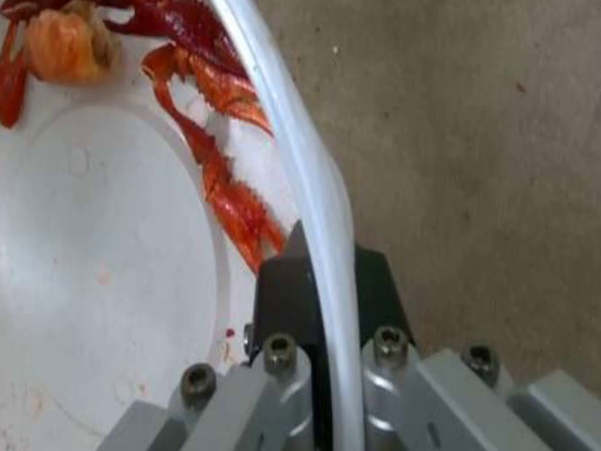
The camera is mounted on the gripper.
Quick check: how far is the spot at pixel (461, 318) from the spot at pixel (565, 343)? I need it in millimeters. 150
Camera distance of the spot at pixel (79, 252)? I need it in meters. 0.195
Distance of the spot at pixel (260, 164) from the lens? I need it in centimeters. 17.5
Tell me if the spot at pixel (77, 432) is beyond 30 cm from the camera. Nope
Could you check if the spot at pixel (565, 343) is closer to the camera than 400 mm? Nope
